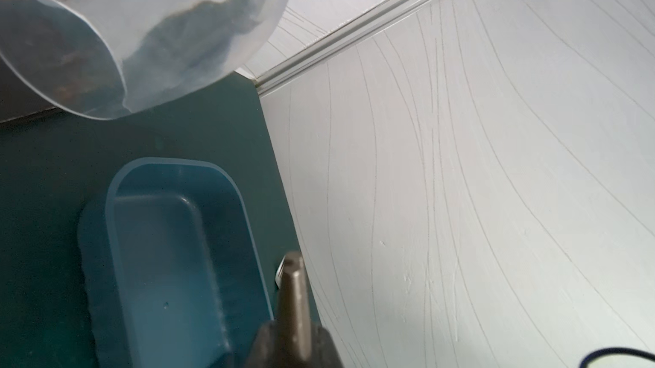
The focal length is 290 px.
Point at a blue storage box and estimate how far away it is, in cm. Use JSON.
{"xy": [174, 283], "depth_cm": 29.8}
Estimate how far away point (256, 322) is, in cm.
31.7
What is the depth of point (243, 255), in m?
0.328
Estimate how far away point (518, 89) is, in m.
0.481
